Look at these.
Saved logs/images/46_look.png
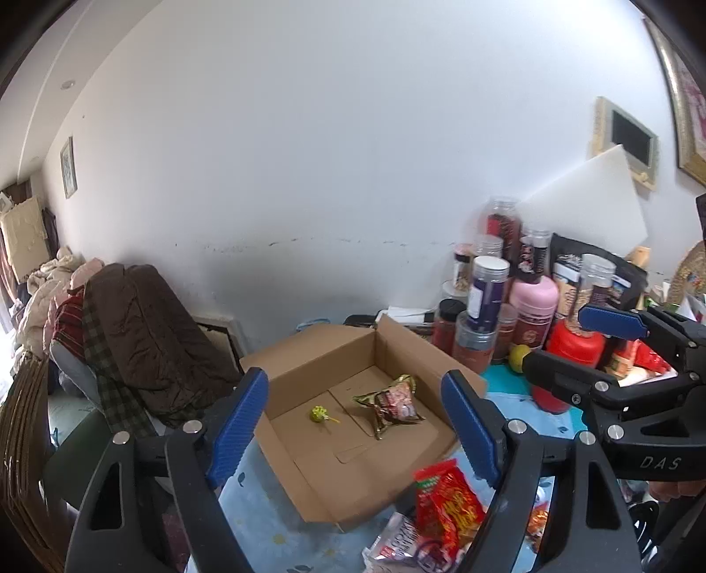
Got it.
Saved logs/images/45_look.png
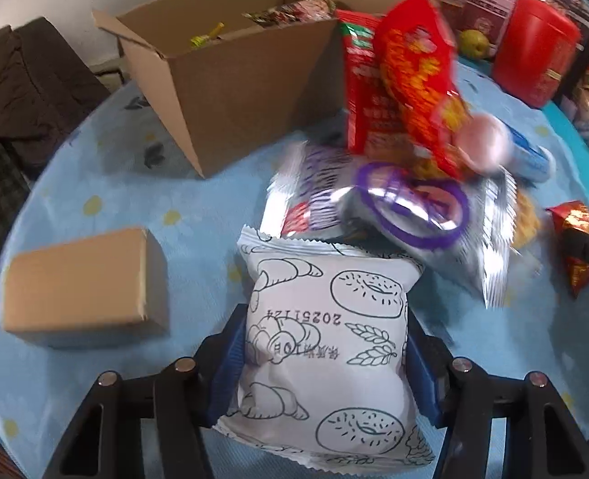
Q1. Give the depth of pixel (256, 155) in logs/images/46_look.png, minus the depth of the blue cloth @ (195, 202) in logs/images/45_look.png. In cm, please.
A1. 41.7 centimeters.

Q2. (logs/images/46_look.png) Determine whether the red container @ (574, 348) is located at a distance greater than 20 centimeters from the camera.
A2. Yes.

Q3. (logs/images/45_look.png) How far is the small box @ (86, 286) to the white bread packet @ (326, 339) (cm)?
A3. 10.1 centimeters.

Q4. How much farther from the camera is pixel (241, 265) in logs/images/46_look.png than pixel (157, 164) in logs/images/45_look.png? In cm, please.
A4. 58.1 centimeters.

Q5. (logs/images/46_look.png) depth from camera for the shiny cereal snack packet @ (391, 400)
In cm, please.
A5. 37.4 centimeters.

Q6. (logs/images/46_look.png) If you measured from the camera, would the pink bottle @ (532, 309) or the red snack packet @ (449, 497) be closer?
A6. The red snack packet.

